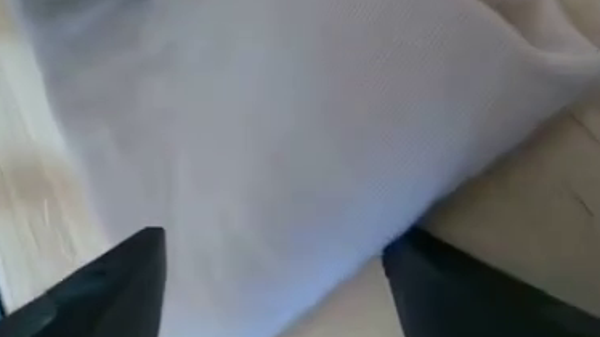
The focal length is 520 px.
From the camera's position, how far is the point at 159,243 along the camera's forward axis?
8.7 cm

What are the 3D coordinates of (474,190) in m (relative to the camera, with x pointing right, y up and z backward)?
(0.032, -0.004, -0.100)

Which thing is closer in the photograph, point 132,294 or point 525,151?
point 132,294

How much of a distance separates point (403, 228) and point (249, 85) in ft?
0.173

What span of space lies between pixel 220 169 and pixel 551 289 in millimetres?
82

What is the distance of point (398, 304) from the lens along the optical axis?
104 mm

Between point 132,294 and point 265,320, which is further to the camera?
point 265,320

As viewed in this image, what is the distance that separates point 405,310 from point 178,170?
0.080m

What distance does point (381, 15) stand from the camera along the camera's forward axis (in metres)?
0.107

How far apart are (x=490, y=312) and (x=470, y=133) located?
1.41 inches

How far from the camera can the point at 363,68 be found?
0.366ft

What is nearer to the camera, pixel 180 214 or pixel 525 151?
pixel 525 151

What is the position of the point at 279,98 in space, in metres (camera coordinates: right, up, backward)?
(-0.005, 0.017, -0.126)

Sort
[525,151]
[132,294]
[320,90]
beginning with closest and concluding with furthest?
[132,294] → [525,151] → [320,90]

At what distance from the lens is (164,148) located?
15.5 cm

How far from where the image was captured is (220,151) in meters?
0.141

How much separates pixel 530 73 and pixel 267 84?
59 mm

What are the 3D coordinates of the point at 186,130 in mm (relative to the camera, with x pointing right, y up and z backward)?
(-33, 11, -149)

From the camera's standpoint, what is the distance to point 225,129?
0.456 feet

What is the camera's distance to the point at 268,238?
133mm

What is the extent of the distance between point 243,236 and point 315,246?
0.075 feet

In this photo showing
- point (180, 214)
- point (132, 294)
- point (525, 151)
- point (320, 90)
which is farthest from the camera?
point (180, 214)

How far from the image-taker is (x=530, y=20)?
92mm
